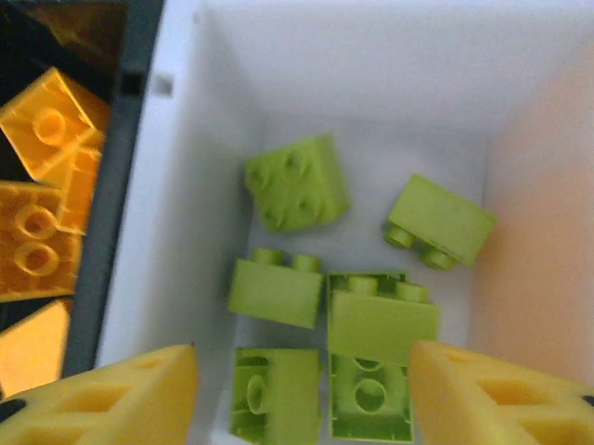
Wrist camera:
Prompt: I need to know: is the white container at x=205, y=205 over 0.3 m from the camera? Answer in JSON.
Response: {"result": false}

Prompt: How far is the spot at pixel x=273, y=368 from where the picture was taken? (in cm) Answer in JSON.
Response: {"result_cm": 13.5}

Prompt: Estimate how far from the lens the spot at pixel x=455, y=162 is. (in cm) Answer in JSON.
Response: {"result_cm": 15.5}

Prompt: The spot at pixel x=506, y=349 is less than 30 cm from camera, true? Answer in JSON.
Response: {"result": true}

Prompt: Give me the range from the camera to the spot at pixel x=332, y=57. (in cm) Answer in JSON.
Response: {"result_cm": 11.3}

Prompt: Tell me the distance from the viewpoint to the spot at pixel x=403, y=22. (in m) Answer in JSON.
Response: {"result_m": 0.092}

